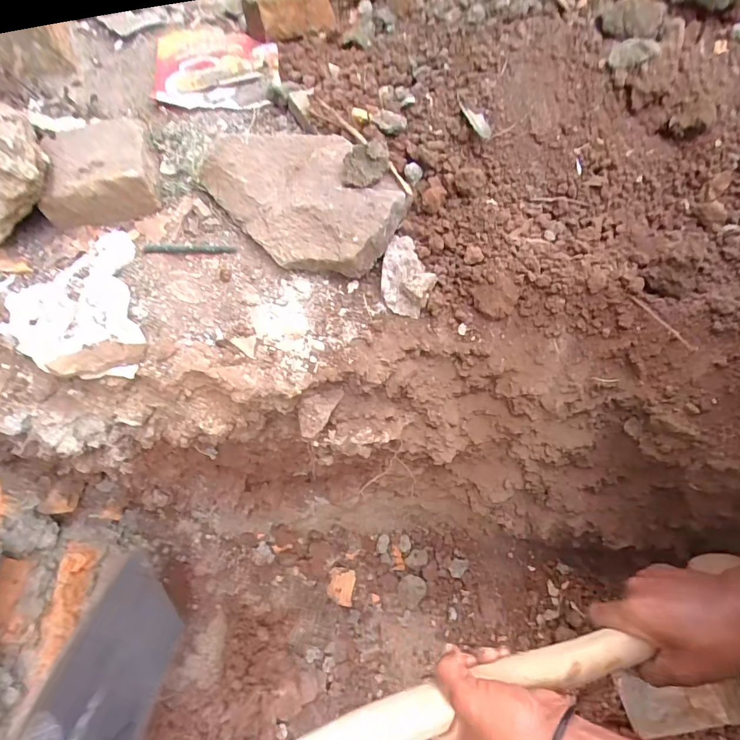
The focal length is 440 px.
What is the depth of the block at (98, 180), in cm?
47.0
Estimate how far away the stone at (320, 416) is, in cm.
42.8
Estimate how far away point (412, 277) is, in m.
0.423
